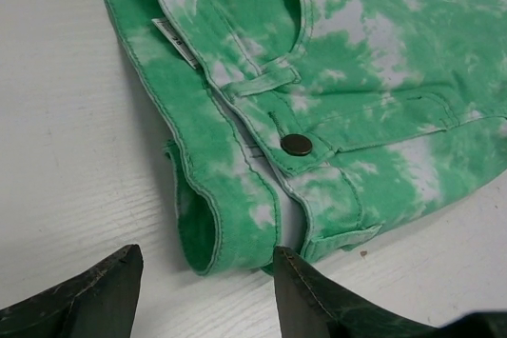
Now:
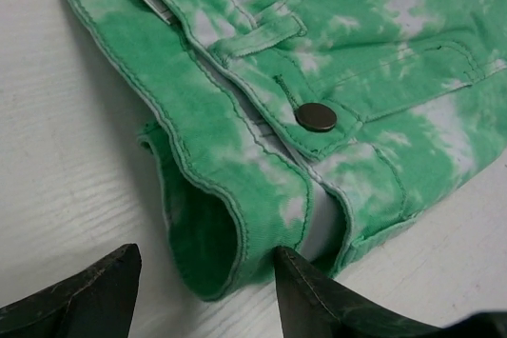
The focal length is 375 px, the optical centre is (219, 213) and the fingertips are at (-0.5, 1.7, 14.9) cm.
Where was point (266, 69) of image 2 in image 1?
[263, 106]
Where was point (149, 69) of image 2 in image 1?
[175, 101]
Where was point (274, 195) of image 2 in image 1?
[245, 201]
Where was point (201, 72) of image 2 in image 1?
[213, 106]
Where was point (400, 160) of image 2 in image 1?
[364, 183]
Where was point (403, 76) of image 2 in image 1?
[384, 119]
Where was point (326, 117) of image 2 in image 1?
[304, 145]
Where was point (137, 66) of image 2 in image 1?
[166, 98]
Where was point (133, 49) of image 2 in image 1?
[166, 86]
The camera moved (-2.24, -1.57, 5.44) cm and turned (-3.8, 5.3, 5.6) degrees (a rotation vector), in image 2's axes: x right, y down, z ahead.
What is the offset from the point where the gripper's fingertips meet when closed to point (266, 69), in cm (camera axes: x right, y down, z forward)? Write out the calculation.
Same point in image 1: (263, 106)
Lens distortion: small
Corrected for the turn = (263, 106) rotated by (3.8, -5.3, -5.6) degrees = (217, 77)
Parallax in x = 217 - 266 = -49 px
Pixels from centre = 217 - 219 = -2 px
Depth = (focal length × move right - pixels from centre × move ahead) / parallax = (375 × (-2.24) - (-2) × 5.44) / (-49) = (-840 - (-10.88)) / (-49) = -829.12 / (-49) = 16.9 cm
Right of the camera = (x - centre x) × depth / focal length = (266 - 219) × 16.9 / 375 = 2.1 cm
Down from the camera = (y - centre y) × depth / focal length = (69 - 213) × 16.9 / 375 = -6.5 cm
Offset = (right, down, depth) - fingertips = (2.1, -6.5, 16.9) - (-0.5, 1.7, 14.9) = (2.6, -8.2, 2.0) cm
Between the fingers? no
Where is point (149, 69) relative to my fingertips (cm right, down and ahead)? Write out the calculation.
Same point in image 1: (175, 101)
Lens distortion: small
Corrected for the turn = (175, 101) rotated by (3.8, -5.3, -5.6) degrees = (126, 78)
Parallax in x = 126 - 149 = -23 px
Pixels from centre = 126 - 219 = -93 px
Depth = (focal length × move right - pixels from centre × move ahead) / parallax = (375 × (-2.24) - (-93) × 5.44) / (-23) = (-840 - (-505.92)) / (-23) = -334.08 / (-23) = 14.5 cm
Right of the camera = (x - centre x) × depth / focal length = (149 - 219) × 14.5 / 375 = -2.7 cm
Down from the camera = (y - centre y) × depth / focal length = (69 - 213) × 14.5 / 375 = -5.6 cm
Offset = (right, down, depth) - fingertips = (-2.7, -5.6, 14.5) - (-0.5, 1.7, 14.9) = (-2.2, -7.3, -0.4) cm
Between the fingers? no
